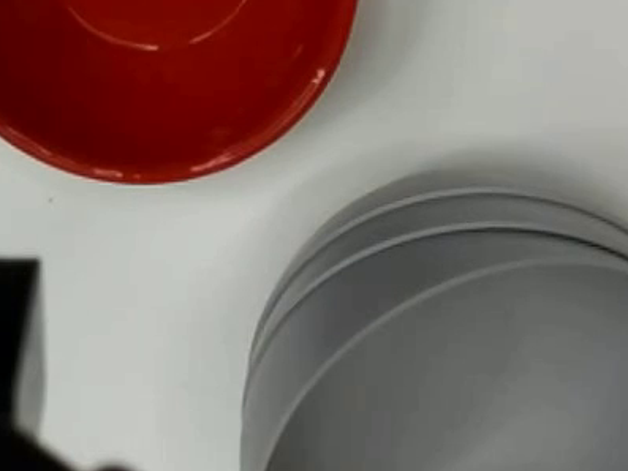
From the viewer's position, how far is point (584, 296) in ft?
1.572

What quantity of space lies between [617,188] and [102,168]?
8.04 inches

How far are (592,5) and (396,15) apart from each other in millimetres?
72

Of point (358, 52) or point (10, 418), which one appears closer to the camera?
point (10, 418)

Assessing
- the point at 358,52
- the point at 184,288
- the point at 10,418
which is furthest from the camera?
the point at 184,288

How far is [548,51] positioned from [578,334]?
11.6 centimetres

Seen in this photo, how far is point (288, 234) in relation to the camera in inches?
19.64

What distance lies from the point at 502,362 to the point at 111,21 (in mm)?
214

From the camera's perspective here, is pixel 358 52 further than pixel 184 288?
No

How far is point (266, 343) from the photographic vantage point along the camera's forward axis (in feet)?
1.417

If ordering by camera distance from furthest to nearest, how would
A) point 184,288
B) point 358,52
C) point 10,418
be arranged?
point 184,288 → point 358,52 → point 10,418

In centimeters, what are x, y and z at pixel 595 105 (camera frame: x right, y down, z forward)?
(10.7, -5.1, 46.7)

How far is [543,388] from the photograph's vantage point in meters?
0.502

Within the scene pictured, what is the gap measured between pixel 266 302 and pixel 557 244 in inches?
6.49

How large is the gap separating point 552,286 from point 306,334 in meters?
0.127

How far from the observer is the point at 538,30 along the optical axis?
1.495 feet

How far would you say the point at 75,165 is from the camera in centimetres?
43.1

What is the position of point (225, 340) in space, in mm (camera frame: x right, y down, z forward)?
(-41, 47, 522)

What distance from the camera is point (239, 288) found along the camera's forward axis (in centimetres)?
51.1

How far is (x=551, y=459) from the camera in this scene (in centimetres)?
50.4

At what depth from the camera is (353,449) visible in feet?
1.606

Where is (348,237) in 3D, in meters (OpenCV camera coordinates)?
(0.011, 0.001, 0.420)
